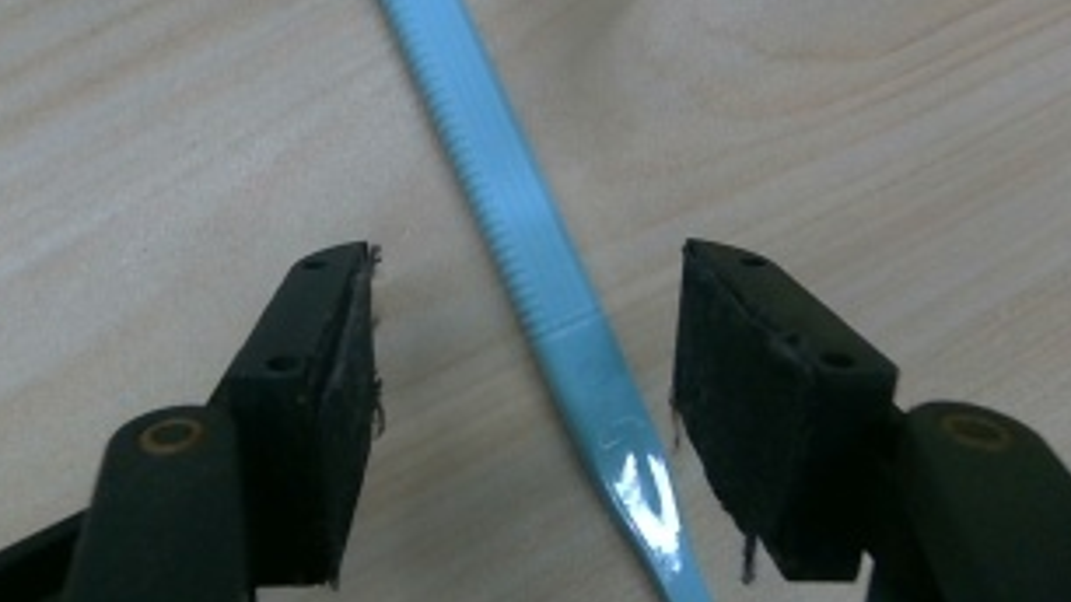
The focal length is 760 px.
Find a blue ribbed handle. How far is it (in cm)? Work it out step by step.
Position in the image: (554, 295)
Edges: (503, 273), (570, 243)
Apparent span = √((570 - 503)² + (273 - 243)²) = 73 px
True span ≈ 1.2 cm
Depth = focal length · true span / apparent span = 760 · 1.2 / 73 = 12.5 cm
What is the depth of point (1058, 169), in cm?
13.8
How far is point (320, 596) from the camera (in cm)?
11.8
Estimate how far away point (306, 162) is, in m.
0.124
